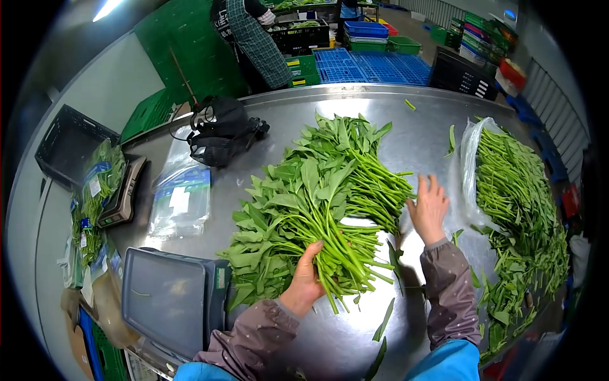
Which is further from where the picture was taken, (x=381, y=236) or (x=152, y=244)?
(x=152, y=244)

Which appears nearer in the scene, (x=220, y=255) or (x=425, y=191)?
(x=425, y=191)

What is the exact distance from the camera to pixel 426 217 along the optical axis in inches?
12.11

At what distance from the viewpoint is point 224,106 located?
2.208 ft

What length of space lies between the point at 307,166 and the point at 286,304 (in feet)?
0.910

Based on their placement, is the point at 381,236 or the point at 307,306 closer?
the point at 307,306

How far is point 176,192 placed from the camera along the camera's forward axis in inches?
23.96

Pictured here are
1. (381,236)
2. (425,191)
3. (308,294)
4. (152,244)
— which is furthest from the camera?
(152,244)

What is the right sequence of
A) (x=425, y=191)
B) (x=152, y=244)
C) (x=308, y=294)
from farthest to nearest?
(x=152, y=244), (x=425, y=191), (x=308, y=294)

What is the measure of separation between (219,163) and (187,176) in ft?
0.428

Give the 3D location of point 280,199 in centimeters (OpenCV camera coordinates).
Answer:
(-3.4, 0.9, 36.3)

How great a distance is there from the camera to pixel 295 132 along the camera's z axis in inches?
25.24

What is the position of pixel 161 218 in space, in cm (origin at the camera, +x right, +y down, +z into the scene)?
(-49.3, 8.5, 57.2)

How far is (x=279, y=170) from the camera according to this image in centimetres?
48.9

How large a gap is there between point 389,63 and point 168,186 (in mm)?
2638

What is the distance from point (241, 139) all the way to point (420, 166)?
22.84 inches

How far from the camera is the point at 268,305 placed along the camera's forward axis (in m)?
0.286

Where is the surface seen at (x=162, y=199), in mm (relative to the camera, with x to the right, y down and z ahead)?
(-517, 18, 607)

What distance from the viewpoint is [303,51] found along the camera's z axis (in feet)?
5.518

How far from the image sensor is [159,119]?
3.594 ft

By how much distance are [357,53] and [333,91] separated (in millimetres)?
2024

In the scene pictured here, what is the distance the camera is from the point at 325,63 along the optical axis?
1.938 metres

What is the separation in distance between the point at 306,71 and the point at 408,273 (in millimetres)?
1648
